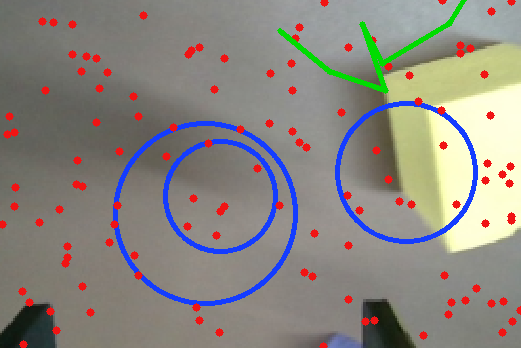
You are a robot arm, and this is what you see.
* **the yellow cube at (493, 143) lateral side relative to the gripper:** Right.
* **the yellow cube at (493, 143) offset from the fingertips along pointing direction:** 3.5cm.
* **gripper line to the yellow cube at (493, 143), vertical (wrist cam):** 4.6cm up.
